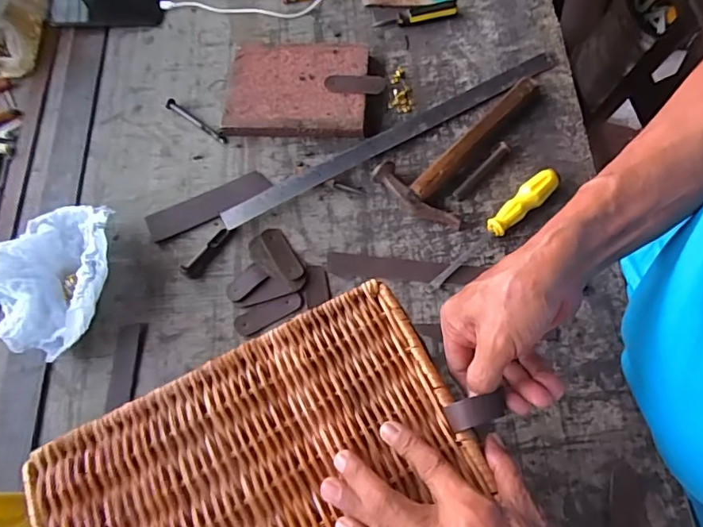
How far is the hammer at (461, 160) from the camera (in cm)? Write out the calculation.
Opposite edges: (374, 181), (538, 85)
True span parallel to the image plane ≈ 22.9 cm
Span in pixels = √((538 − 374)² + (181 − 85)²) = 190 px
Focal length ≈ 500 px
Depth = focal length × true span ÷ span in pixels = 500 × 22.9 ÷ 190 = 60.3 cm
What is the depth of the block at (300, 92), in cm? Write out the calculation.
Opposite edges: (225, 97), (366, 97)
True span parallel to the image plane ≈ 18.4 cm
Span in pixels = 366 − 225 = 141 px
Depth = focal length × true span ÷ span in pixels = 500 × 18.4 ÷ 141 = 65.2 cm
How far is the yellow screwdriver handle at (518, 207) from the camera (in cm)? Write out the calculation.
Opposite edges: (487, 231), (557, 173)
True span parallel to the image plane ≈ 10.5 cm
Span in pixels = √((557 − 487)² + (231 − 173)²) = 91 px
Depth = focal length × true span ÷ span in pixels = 500 × 10.5 ÷ 91 = 57.7 cm
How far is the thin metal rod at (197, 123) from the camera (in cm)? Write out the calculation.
Opposite edges: (166, 101), (228, 142)
True span parallel to the image plane ≈ 9.7 cm
Span in pixels = √((228 − 166)² + (142 − 101)²) = 74 px
Depth = focal length × true span ÷ span in pixels = 500 × 9.7 ÷ 74 = 65.5 cm
